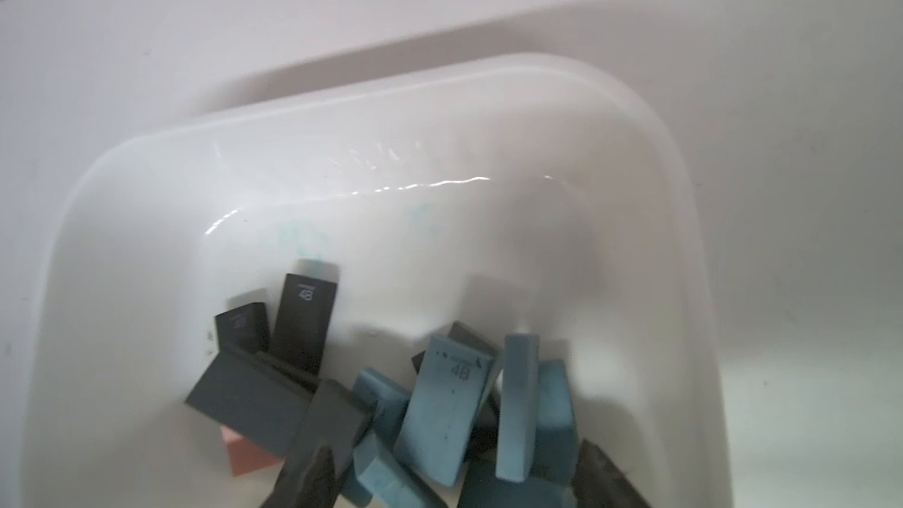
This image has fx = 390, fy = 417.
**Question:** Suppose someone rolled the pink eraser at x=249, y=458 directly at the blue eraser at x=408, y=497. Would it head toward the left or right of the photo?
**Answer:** Right.

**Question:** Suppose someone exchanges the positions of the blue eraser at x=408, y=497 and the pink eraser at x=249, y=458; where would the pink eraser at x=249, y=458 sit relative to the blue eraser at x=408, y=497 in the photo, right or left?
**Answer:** Right.

